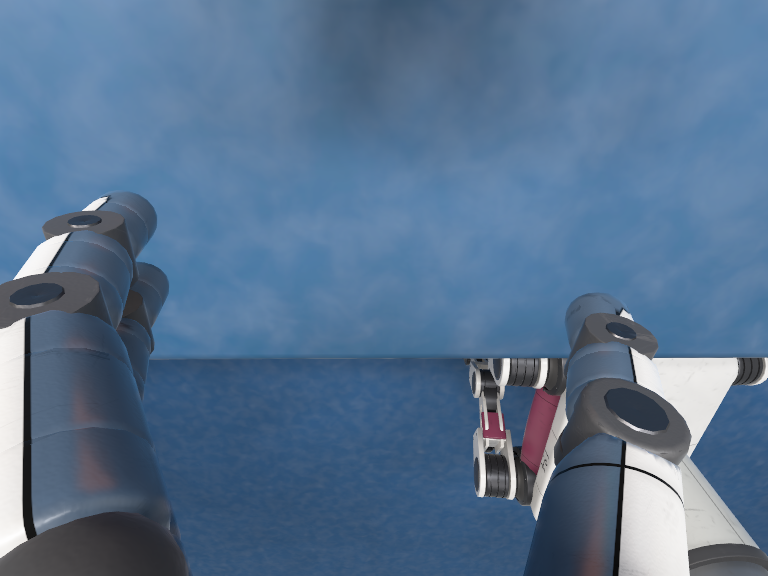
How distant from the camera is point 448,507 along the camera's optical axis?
175.7 cm

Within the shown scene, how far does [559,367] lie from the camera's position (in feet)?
2.308

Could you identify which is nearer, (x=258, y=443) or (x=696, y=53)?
(x=696, y=53)

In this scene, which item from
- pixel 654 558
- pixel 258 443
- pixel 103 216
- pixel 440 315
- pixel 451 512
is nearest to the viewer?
pixel 654 558

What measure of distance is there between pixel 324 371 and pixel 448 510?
0.937m

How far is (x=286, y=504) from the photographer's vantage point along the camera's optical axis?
173.8cm

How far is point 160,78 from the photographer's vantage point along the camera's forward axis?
27.3 centimetres

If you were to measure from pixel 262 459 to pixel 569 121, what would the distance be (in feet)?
5.397

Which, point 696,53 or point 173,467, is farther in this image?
point 173,467

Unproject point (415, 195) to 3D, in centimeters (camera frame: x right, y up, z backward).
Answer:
(2.5, 7.2, -31.4)

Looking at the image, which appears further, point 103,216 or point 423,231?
point 423,231

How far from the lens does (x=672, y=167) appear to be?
0.305 metres

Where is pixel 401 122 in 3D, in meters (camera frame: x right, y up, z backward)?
(0.013, 0.118, -0.288)

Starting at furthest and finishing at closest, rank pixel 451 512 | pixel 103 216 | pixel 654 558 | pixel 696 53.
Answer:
pixel 451 512
pixel 696 53
pixel 103 216
pixel 654 558

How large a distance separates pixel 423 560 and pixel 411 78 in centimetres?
225.8

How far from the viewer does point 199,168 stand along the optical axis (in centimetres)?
30.3

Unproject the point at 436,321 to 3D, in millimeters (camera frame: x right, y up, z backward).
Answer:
(49, -31, -374)

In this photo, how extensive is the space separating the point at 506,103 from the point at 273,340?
28.1 centimetres

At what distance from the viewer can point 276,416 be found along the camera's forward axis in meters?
1.473

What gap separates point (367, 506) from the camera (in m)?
1.749

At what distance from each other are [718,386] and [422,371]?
832 millimetres

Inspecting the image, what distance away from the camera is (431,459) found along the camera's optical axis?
5.243ft

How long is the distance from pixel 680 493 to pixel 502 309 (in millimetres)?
298
